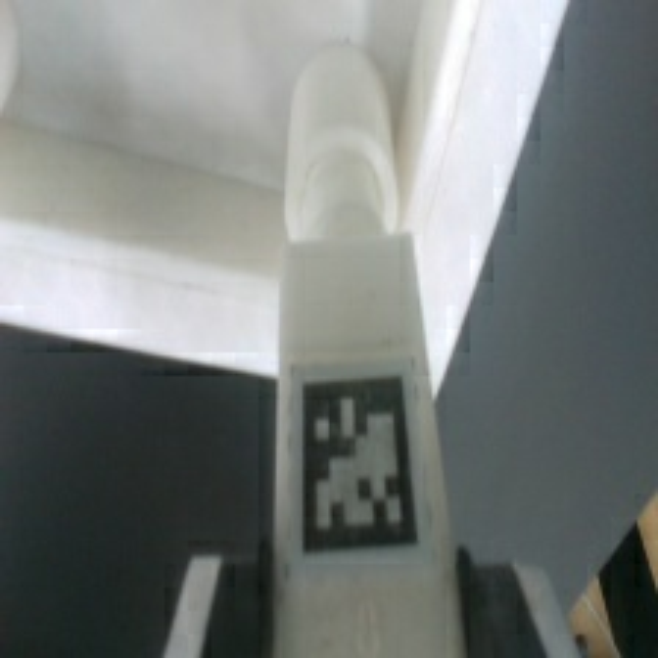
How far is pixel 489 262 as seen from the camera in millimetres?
182

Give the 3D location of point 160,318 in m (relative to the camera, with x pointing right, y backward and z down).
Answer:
(-0.056, -0.151, -0.001)

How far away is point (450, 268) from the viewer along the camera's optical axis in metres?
0.146

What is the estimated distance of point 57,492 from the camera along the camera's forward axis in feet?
0.780

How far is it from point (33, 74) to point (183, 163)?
0.046m

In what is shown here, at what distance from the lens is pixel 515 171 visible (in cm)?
16.5

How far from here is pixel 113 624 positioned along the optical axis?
30.1cm

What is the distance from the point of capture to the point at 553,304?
19.2 centimetres

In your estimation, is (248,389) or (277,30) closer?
(277,30)

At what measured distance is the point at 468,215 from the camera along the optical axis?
137mm

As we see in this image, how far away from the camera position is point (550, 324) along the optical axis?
0.198 m

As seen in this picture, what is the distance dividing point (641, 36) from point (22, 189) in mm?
192

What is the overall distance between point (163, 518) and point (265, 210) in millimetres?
143

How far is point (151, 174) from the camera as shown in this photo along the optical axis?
0.499ft

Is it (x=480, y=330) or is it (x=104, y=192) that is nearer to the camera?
(x=104, y=192)

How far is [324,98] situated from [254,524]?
0.551ft

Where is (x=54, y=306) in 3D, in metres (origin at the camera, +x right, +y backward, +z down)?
(-0.089, -0.148, -0.003)

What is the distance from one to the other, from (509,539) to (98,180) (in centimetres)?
23.5

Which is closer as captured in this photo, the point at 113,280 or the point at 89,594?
the point at 113,280

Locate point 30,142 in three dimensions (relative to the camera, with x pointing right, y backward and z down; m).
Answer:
(-0.096, -0.147, -0.032)

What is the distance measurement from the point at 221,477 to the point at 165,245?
11.1 centimetres

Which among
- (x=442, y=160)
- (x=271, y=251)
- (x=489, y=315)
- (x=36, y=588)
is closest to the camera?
(x=442, y=160)

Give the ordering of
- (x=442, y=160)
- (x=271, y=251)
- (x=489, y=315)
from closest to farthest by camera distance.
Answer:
(x=442, y=160) → (x=271, y=251) → (x=489, y=315)
